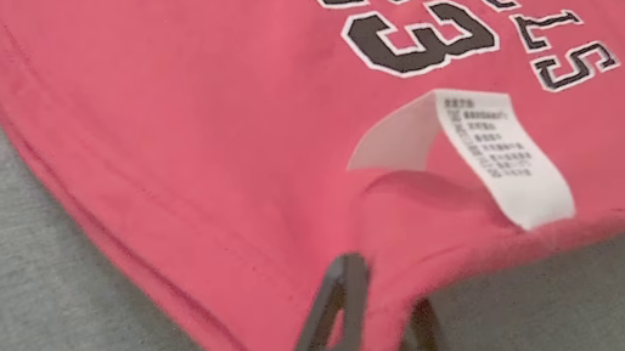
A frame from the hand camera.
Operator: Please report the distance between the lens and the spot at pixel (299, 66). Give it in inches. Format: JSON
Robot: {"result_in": 9.4}
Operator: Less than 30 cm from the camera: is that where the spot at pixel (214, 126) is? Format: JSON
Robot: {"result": true}
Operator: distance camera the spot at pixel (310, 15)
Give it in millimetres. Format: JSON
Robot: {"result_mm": 267}
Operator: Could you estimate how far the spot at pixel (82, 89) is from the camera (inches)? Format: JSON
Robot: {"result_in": 8.2}
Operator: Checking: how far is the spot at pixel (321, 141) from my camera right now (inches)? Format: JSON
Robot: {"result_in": 8.2}
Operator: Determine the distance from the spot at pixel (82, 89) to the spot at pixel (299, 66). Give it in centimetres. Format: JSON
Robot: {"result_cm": 7.9}
